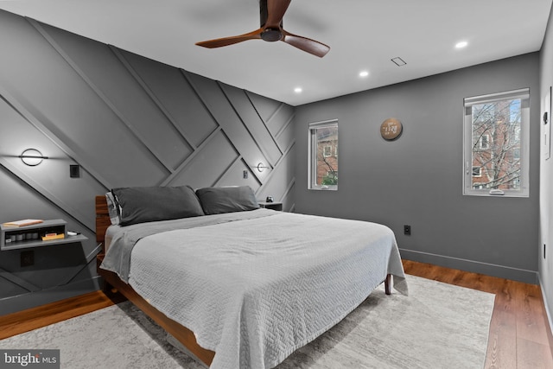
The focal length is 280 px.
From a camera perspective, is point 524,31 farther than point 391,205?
No

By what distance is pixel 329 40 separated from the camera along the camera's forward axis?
278cm

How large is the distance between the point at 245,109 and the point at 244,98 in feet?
0.52

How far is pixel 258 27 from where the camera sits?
8.43 feet

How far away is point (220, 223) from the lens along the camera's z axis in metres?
2.75

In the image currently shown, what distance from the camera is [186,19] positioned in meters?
2.41

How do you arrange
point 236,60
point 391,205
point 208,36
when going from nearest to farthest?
point 208,36 < point 236,60 < point 391,205

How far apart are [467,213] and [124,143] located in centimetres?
410

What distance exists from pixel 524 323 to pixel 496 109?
239 centimetres

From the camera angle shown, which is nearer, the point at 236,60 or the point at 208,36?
the point at 208,36

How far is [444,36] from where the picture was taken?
267 cm

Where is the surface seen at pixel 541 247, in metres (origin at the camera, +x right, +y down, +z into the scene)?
(2.67, 0.64, 2.79)

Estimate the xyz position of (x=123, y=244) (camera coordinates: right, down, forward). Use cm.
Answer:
(-123, 49, 223)

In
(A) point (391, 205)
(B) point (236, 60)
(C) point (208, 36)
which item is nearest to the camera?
(C) point (208, 36)

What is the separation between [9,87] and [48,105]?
27 centimetres

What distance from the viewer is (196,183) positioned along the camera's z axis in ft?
12.0

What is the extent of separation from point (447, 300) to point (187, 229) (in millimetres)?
2466

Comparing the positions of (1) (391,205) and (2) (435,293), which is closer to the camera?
(2) (435,293)

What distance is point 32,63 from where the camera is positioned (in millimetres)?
2445

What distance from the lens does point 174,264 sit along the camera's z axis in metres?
1.66

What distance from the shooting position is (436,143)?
3.63 metres

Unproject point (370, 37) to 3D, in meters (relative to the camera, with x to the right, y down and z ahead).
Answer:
(0.92, -1.44, 2.71)

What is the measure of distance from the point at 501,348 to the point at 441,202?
2058 millimetres
